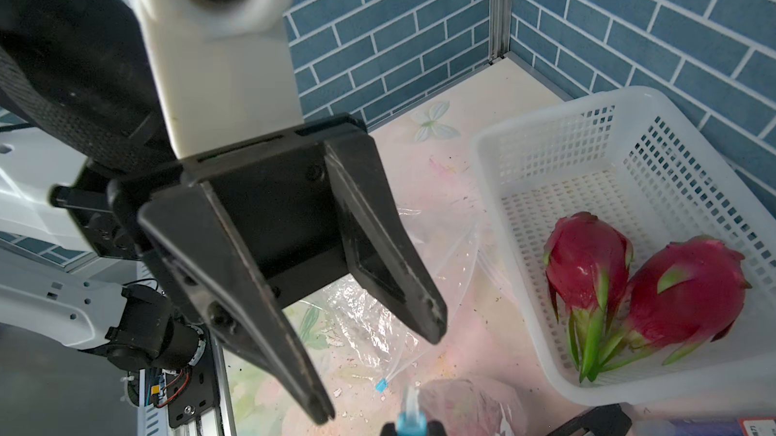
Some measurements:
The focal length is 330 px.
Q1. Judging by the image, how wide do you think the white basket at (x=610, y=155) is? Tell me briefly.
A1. Best guess: 26.8 cm.

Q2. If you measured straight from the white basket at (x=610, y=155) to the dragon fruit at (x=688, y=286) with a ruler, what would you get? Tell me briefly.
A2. About 24.8 cm.

